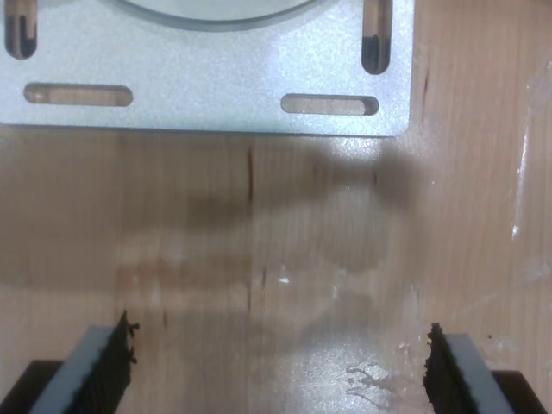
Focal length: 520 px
**What is the direct line distance between the surface at (x=159, y=151) and the surface at (x=441, y=14) in centimetres?**
approximately 10.7 cm

**The surface at (x=341, y=216) to the surface at (x=206, y=397), how far in centimetres?**
approximately 8.0 cm

**Quick sanity check: the surface at (x=159, y=151) more than 34 cm out from the camera? (yes/no)**
no

**please estimate depth for the surface at (x=392, y=246)
(in centimetres)**
approximately 18.7 cm

**how far away is the surface at (x=341, y=216) from the camera in this shot
(in centimetres)**
approximately 18.5 cm

**Tell me how far into the scene the surface at (x=107, y=25) sits, measured from the camera. (in centimetres)**
approximately 16.7 cm

**If you measured straight from the surface at (x=107, y=25) to the surface at (x=392, y=246) with a ruler, what would you get in centimetres?**
approximately 12.0 cm

